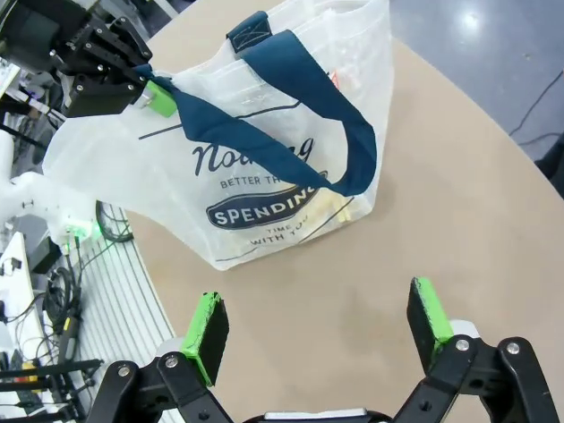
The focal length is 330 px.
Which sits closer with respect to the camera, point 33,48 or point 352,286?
point 33,48

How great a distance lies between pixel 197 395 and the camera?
0.244 feet

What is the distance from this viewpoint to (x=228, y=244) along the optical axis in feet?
1.289

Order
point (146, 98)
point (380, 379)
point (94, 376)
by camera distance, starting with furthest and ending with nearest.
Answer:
point (94, 376) > point (380, 379) > point (146, 98)

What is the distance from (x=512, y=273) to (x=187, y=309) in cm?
47.0

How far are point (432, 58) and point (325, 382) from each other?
1.560m

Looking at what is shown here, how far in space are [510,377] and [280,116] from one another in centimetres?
24.2

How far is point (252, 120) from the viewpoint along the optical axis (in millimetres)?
261

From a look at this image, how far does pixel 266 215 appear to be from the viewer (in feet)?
1.190

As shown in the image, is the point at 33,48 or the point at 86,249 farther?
the point at 86,249

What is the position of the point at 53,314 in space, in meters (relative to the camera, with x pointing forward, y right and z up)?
(0.596, -0.533, -0.236)

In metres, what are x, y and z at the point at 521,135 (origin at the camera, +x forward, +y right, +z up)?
(1.123, 1.046, 0.338)

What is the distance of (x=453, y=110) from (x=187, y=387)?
518mm

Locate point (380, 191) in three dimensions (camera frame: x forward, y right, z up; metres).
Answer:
(0.442, 0.137, 0.028)

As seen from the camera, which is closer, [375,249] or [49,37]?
[49,37]

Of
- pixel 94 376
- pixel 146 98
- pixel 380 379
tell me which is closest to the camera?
pixel 146 98

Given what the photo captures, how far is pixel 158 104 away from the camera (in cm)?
25.4

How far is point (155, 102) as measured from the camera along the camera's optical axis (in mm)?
252

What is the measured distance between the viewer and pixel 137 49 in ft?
0.769

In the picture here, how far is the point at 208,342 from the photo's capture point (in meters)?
0.107

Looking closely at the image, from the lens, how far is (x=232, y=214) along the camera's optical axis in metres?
0.353

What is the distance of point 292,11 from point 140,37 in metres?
0.135

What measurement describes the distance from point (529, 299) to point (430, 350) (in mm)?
374
